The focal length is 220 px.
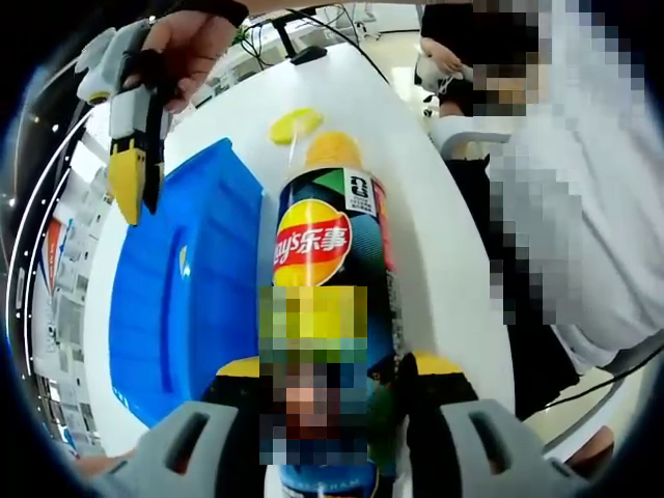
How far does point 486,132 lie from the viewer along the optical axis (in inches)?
10.58

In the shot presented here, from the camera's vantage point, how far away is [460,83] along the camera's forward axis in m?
0.502

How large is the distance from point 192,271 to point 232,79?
240.4 centimetres

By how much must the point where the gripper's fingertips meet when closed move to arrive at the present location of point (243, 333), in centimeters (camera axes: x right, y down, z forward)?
(-6.5, 0.7, 1.2)

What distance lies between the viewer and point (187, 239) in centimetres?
22.2

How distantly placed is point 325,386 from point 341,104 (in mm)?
305

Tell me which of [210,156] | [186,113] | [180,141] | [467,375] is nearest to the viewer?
[467,375]

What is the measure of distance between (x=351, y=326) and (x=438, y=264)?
8.9cm

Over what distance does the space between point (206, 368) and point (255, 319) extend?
6.9cm

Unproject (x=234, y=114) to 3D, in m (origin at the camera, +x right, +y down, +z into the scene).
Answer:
(-0.216, -0.285, 0.347)

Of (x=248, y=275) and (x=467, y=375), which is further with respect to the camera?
(x=248, y=275)

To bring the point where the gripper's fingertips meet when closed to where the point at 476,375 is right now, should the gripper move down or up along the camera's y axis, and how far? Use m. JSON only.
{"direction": "down", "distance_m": 0.027}

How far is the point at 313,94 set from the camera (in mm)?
281

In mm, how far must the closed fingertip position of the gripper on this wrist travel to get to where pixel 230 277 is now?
81

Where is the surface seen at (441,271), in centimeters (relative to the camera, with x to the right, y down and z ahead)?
(6.9, 1.2, 13.6)

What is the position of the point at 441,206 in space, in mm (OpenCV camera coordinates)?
(79, -35, 153)

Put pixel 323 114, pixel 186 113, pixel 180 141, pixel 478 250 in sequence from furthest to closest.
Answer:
1. pixel 186 113
2. pixel 180 141
3. pixel 323 114
4. pixel 478 250

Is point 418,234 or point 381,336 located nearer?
point 381,336

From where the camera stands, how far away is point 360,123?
0.709 feet

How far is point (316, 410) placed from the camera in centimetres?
6.5

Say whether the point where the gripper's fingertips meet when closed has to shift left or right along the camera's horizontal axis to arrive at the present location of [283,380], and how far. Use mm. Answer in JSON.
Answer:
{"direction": "left", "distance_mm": 19}

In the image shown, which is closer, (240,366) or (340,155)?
(240,366)

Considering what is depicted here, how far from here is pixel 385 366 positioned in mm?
78

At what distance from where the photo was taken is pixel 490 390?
95mm

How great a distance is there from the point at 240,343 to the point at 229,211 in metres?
0.097

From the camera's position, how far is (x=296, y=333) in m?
0.078

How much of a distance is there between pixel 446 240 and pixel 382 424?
0.407ft
